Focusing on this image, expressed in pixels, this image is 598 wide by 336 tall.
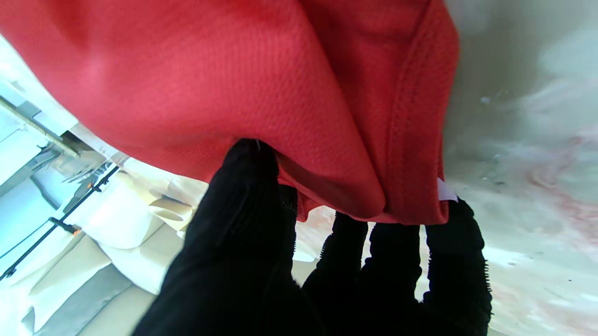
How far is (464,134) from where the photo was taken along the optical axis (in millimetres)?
100

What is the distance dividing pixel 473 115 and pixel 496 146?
1.7 cm

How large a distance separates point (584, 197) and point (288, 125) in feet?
0.383

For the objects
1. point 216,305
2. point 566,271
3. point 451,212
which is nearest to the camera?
point 216,305

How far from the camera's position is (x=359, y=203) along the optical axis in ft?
0.314

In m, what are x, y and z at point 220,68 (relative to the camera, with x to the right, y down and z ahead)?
(-0.024, -0.030, 0.074)

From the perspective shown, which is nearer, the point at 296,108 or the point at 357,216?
the point at 296,108

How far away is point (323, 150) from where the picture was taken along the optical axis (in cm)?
8.1

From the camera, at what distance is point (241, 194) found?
0.224 feet

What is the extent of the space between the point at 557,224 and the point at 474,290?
2.34 inches

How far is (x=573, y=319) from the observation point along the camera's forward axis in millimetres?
168

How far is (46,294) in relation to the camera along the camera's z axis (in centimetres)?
61.5

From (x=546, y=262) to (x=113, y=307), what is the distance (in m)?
0.683

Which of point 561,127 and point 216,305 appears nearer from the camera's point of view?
point 216,305

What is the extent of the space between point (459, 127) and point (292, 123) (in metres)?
0.068

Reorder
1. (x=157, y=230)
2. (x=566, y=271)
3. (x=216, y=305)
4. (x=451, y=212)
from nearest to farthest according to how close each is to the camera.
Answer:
(x=216, y=305) → (x=451, y=212) → (x=566, y=271) → (x=157, y=230)

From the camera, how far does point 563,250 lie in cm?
12.2

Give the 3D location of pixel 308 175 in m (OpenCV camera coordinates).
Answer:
(0.002, 0.001, 0.093)

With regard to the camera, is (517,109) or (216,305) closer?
(216,305)

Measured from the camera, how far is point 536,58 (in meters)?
0.071

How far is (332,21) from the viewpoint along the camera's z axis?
75 mm

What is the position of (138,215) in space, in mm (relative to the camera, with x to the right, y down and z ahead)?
(-454, 121, 704)

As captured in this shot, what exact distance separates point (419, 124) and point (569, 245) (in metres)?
0.110
